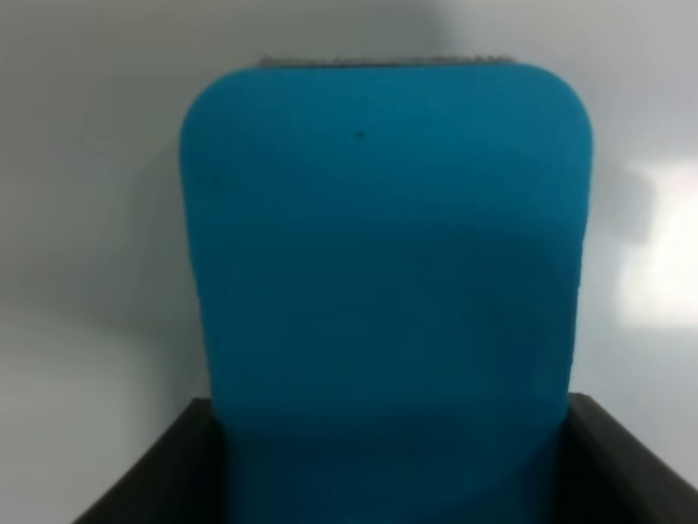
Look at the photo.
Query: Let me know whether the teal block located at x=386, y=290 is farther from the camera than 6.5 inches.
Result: no
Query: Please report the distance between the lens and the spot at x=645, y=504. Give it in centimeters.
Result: 10.1
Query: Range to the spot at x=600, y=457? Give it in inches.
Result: 4.3
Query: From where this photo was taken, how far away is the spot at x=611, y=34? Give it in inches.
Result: 6.1
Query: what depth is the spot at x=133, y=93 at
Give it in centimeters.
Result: 16.0
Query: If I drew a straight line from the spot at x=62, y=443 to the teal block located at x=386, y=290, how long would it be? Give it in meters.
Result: 0.113
